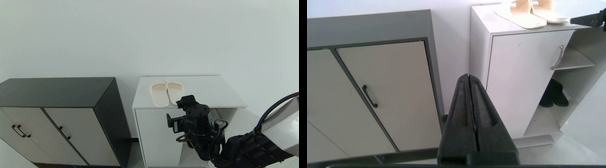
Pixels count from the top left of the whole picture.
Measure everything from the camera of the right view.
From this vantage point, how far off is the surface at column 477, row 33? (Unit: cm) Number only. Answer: 60.9
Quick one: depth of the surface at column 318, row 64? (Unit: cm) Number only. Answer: 46.0
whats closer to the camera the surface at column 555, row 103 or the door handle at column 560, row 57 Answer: door handle at column 560, row 57
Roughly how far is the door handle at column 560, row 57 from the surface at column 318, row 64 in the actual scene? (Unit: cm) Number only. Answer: 79.5
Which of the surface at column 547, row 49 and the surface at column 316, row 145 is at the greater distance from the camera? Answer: surface at column 316, row 145
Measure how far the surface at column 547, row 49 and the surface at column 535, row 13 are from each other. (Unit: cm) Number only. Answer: 14.7
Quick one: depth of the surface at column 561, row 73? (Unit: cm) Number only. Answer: 88.4
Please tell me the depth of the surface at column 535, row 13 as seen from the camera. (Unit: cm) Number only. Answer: 55.0
